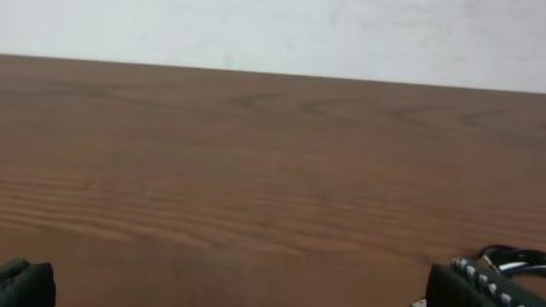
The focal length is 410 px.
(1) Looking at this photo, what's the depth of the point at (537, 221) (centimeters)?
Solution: About 38.7 cm.
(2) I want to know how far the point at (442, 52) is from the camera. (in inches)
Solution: About 23.6 in.
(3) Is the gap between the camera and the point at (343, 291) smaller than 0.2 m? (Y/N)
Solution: N.
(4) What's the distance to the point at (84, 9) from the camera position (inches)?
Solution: About 22.2 in.
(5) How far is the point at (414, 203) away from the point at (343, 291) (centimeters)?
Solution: About 13.0 cm.
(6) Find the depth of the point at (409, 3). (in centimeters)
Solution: About 56.0 cm.
